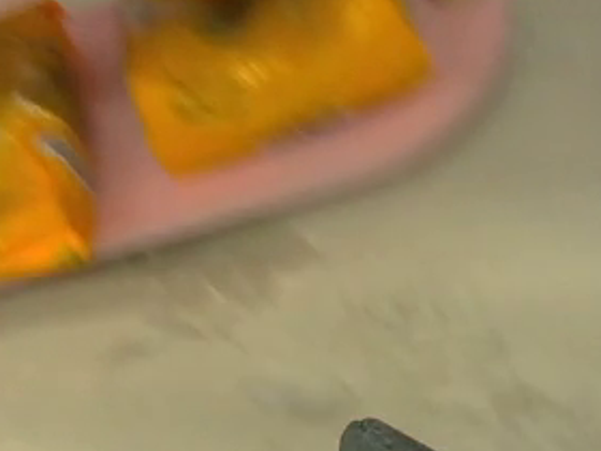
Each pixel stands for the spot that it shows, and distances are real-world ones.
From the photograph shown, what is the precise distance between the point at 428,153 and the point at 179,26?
13.6 centimetres

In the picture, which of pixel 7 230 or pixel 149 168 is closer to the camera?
pixel 7 230

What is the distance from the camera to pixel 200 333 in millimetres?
456

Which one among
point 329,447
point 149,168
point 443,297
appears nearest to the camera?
point 329,447

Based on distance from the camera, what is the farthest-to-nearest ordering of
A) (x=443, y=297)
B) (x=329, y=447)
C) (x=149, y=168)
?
1. (x=149, y=168)
2. (x=443, y=297)
3. (x=329, y=447)

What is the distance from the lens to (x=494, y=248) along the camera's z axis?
452 mm

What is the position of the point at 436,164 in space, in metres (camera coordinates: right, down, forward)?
(0.062, -0.028, 0.485)

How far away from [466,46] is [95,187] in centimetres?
19.0

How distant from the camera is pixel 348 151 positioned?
465 mm

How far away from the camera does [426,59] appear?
441mm

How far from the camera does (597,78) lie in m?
0.496

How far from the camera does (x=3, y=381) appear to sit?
46.2cm

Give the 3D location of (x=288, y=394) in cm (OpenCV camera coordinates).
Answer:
(-0.6, 7.6, 42.9)

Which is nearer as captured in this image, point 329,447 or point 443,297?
point 329,447

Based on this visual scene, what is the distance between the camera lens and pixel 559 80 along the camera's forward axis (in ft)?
1.639

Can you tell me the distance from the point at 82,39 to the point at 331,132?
0.565 feet

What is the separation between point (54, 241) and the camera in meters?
0.432

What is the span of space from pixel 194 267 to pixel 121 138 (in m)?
0.081

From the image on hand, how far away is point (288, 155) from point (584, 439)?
182 millimetres

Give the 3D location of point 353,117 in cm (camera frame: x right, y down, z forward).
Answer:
(2.1, -4.9, 46.2)

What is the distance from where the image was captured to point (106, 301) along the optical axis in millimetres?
478

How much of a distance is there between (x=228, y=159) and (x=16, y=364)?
15.1cm
